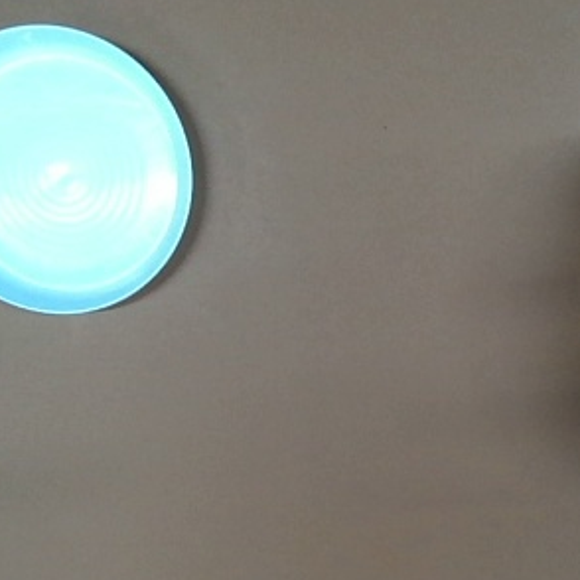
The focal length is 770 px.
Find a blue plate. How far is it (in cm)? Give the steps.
Pixel: (54, 172)
Edges: (52, 26), (52, 312)
Apparent span = 312 - 26 = 286 px
Actual span ≈ 18.5 cm
Depth = focal length * actual span / apparent span = 770 * 18.5 / 286 = 49.8 cm
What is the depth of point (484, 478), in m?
0.574
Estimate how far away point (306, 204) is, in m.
0.529
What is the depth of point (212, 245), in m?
0.533
